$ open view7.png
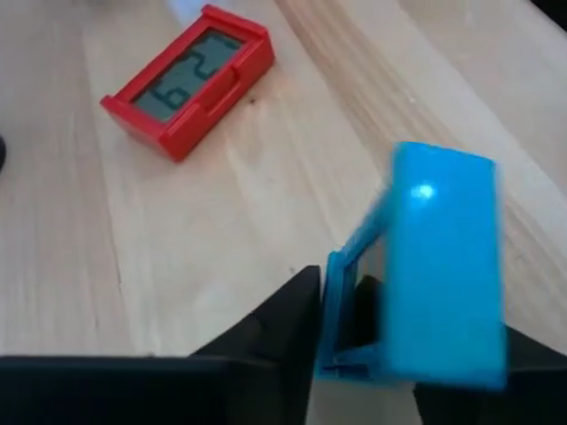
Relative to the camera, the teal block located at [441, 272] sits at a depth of 5.5 centimeters.
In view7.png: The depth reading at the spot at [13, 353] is 13.0 centimeters.
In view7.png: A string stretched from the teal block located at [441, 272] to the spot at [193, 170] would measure 11.2 centimeters.
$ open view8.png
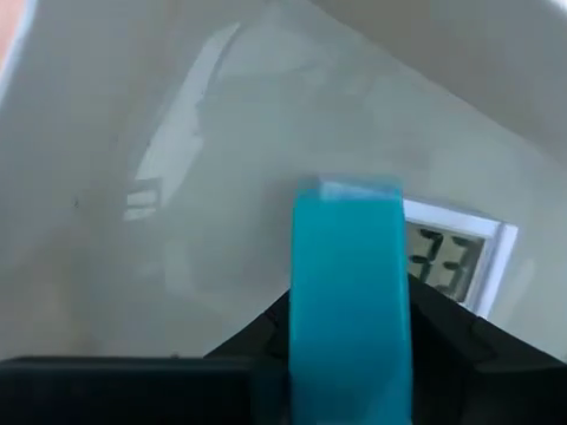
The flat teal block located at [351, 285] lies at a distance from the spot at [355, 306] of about 0.3 centimeters.
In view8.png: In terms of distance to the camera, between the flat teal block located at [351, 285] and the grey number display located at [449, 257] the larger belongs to the grey number display.
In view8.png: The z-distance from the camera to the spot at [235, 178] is 11.8 centimeters.
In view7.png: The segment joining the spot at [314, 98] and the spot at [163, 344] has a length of 10.4 centimeters.
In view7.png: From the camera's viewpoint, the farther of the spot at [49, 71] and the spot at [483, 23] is the spot at [49, 71].
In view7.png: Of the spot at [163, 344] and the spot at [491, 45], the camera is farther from the spot at [491, 45].
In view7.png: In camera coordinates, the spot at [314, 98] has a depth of 15.2 centimeters.
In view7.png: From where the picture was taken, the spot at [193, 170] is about 14.9 centimeters away.
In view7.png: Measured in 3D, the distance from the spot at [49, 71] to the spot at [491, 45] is 20.5 centimeters.
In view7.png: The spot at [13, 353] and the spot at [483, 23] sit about 21.1 centimeters from each other.
